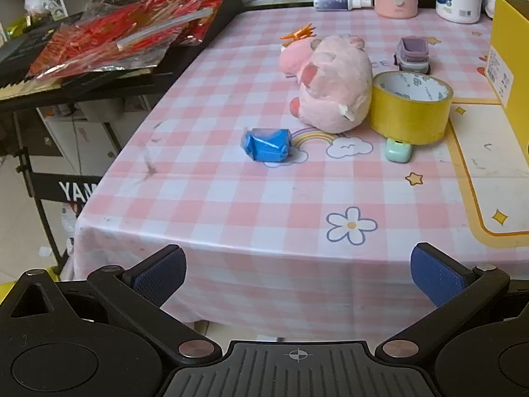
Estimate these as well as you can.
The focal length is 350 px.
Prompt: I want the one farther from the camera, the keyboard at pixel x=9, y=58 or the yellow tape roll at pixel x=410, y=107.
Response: The keyboard.

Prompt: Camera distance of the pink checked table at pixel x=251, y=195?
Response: 310 mm.

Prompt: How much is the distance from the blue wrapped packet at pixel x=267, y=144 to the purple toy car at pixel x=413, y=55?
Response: 229 mm.

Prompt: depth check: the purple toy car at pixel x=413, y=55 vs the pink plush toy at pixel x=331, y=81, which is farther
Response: The purple toy car.

